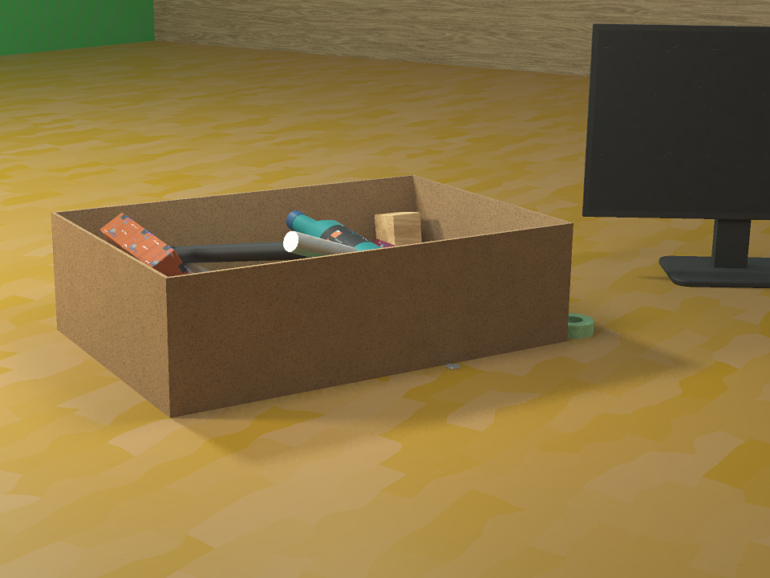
- the cube located at <399, 228> camera distance: 6.8 ft
- measured distance the hammer located at <262, 250> to the cube located at <399, 228>: 1.1 ft
- depth offset the point at <122, 75> relative to the point at <459, 284>: 10.2 ft
- the hammer located at <262, 250> depth: 5.9 ft
- distance from camera to the point at <523, 268>: 5.9 ft
- the point at <619, 497> range from camera: 4.5 ft
- less depth (the point at <708, 206> vs the point at <627, 574>): the point at <627, 574>
- depth reading for the point at <168, 221>: 6.4 ft
